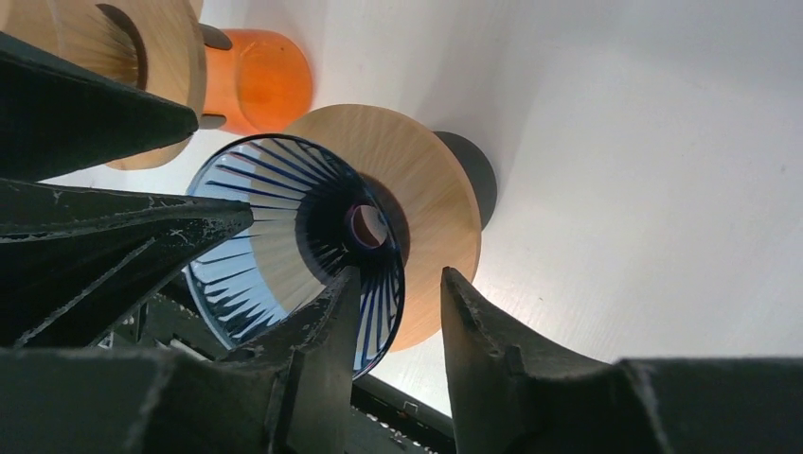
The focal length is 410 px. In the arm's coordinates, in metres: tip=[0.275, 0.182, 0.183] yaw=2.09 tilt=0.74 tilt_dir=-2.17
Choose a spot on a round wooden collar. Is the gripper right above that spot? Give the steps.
Round wooden collar: at (380, 141)
Where the gripper would land: (429, 249)
Offset right in the picture ≈ -0.023 m
Offset up in the picture ≈ 0.046 m
Picture right, in the arm's axes = (cos(yaw), sin(yaw)) = (cos(2.09), sin(2.09)) = (-0.496, 0.868)
Picture up, in the arm's axes = (-sin(yaw), cos(yaw)) = (-0.868, -0.496)
Move = offset right * picture right + offset up * picture up = -0.023 * (-0.496, 0.868) + 0.046 * (-0.868, -0.496) = (-0.029, -0.043) m
Target = tip + move = (0.275, 0.182) + (-0.029, -0.043) = (0.246, 0.139) m
Distance to move = sqrt((-0.029)^2 + (-0.043)^2) = 0.052 m
Lined up (within 0.02 m)? 0.052 >= 0.02, so no
